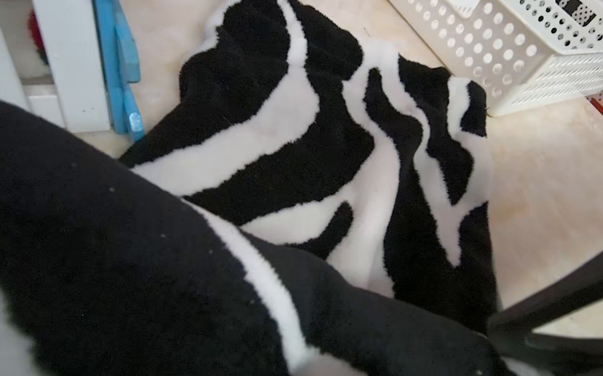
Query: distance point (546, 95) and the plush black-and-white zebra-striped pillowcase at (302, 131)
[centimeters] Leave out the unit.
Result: 32
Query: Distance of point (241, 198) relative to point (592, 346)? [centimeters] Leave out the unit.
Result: 17
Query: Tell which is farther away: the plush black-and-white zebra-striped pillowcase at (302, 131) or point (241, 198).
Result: plush black-and-white zebra-striped pillowcase at (302, 131)
